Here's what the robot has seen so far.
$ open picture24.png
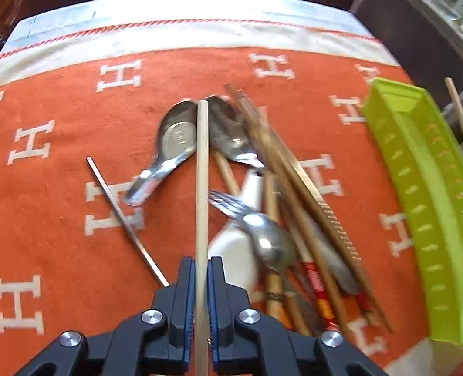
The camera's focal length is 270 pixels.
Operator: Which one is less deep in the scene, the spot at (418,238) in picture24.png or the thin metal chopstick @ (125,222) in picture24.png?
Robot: thin metal chopstick @ (125,222) in picture24.png
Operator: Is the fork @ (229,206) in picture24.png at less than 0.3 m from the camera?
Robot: Yes
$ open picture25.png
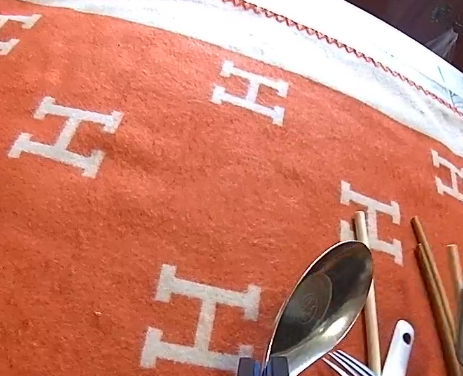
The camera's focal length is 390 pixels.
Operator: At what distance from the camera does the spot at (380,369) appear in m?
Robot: 0.17
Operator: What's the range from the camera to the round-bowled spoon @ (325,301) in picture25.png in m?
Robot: 0.13
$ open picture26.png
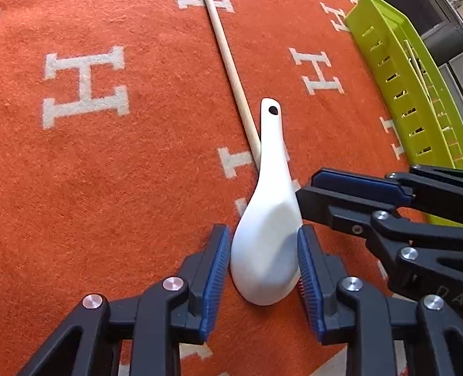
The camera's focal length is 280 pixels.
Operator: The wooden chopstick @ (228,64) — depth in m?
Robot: 0.16
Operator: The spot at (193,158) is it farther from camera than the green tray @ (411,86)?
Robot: No
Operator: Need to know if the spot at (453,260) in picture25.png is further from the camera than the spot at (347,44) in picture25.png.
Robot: No
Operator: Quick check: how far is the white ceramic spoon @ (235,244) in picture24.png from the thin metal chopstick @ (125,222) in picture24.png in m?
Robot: 0.08
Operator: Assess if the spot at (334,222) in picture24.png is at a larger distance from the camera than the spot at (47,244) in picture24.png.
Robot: Yes
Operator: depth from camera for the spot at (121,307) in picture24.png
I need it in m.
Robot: 0.16
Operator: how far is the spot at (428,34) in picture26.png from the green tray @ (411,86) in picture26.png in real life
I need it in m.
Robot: 0.60
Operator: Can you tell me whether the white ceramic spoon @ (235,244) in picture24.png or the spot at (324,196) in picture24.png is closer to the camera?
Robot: white ceramic spoon @ (235,244) in picture24.png
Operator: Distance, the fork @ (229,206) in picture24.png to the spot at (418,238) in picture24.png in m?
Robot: 0.19
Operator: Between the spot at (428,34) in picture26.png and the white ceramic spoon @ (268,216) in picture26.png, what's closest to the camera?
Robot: white ceramic spoon @ (268,216) in picture26.png
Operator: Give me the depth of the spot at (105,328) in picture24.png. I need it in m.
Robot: 0.15
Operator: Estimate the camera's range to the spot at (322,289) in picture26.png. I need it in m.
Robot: 0.08
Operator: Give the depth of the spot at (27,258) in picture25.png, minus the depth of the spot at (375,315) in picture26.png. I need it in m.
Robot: 0.08
